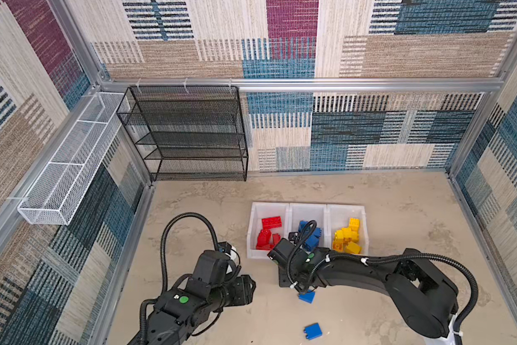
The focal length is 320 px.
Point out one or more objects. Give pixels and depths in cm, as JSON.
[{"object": "black wire shelf rack", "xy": [182, 133], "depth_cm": 111.8}, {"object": "blue brick", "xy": [312, 331], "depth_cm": 85.2}]
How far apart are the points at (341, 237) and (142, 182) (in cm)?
79.9
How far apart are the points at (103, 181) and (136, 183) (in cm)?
21.8
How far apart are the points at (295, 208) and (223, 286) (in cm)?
40.4
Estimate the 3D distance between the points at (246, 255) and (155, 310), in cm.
43.0
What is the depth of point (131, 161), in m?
1.15
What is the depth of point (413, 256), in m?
0.54
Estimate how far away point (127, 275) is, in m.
0.98
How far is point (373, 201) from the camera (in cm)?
113.7
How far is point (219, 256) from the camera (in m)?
0.64
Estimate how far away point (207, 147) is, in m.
1.17
